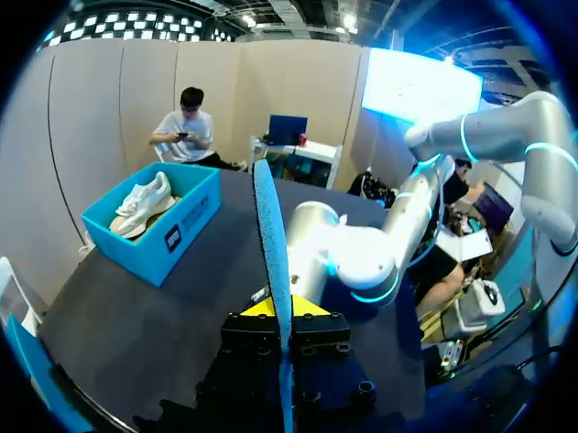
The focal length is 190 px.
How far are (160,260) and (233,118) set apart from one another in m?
2.410

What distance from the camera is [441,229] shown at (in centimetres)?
102.7

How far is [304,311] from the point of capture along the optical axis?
9.3cm

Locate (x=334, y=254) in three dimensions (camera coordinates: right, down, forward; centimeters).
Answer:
(7.3, 6.1, 29.9)

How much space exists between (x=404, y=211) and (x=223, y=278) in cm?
42.9

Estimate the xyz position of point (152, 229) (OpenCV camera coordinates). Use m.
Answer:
(-0.275, 0.025, 0.321)

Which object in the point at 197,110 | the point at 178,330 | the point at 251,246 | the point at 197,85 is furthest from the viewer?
the point at 197,85

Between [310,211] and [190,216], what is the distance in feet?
1.048

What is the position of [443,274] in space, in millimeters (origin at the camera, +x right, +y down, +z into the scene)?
(933, 340, 851)

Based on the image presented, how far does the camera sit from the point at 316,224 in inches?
13.06

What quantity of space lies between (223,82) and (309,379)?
2.662 metres

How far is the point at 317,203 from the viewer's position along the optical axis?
36.3 centimetres

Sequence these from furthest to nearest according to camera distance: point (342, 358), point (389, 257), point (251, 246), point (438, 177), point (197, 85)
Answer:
point (197, 85)
point (251, 246)
point (438, 177)
point (389, 257)
point (342, 358)

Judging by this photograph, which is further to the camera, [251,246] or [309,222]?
[251,246]

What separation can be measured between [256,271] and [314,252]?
0.681ft

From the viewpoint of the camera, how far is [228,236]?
0.541 metres

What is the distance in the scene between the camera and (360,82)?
1.526 meters

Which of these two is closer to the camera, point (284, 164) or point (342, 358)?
point (342, 358)

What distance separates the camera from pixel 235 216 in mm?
621

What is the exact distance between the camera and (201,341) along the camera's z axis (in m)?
0.287

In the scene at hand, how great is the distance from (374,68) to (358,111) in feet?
1.705

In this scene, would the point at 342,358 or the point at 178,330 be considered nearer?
the point at 342,358

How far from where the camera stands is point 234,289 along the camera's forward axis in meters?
0.404
